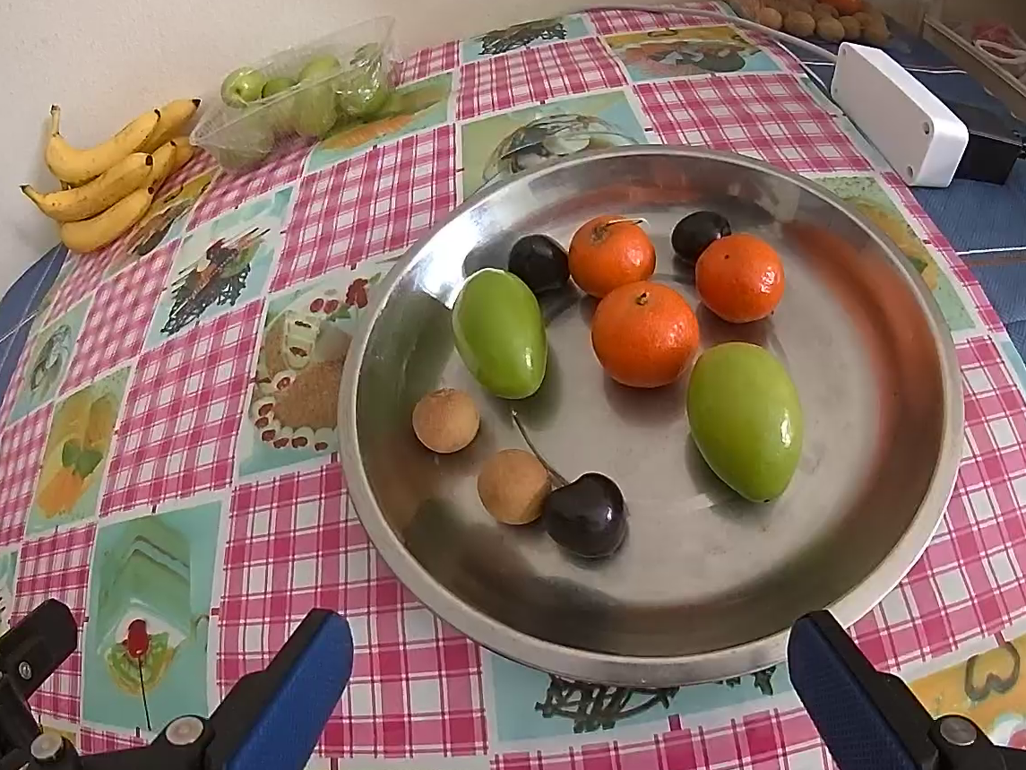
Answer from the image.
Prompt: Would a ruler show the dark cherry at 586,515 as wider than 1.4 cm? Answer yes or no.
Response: yes

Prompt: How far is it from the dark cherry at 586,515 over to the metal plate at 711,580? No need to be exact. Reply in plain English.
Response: Close to 5 cm.

